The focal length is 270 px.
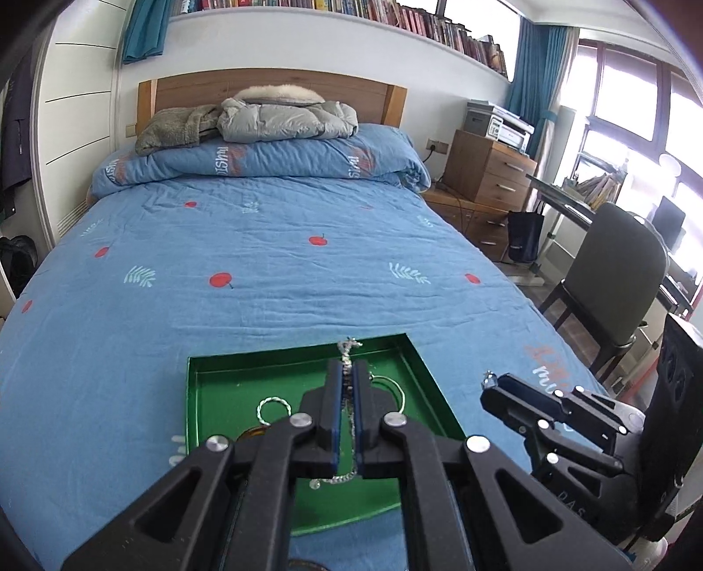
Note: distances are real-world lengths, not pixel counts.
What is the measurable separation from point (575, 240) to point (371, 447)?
2.034 m

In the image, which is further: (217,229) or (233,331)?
(217,229)

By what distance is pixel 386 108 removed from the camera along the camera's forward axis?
1.288 metres

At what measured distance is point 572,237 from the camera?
4.404 ft

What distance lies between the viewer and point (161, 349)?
313 mm

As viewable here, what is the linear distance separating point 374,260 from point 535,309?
0.449m

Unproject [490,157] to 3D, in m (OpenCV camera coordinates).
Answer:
(0.843, -0.820, 1.289)

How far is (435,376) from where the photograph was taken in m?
0.370

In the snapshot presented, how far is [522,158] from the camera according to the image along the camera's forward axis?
1.316 metres

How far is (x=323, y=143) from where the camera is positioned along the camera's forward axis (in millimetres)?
991

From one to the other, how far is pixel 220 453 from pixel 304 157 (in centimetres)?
110.0

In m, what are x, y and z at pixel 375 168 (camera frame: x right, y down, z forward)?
(0.117, -0.552, 1.078)

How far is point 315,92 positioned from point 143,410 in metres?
1.395

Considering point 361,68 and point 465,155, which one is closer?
point 361,68

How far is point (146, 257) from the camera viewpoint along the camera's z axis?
0.463 meters

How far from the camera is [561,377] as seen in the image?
0.393 metres

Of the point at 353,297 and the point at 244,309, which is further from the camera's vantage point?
the point at 353,297

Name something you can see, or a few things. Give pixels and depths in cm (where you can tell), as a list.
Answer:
- green tray (198, 395): 27.6 cm
- silver chain necklace (346, 362)
- blue bedspread (264, 264): 51.2 cm
- grey chair (624, 281)
- twisted silver hoop (273, 409)
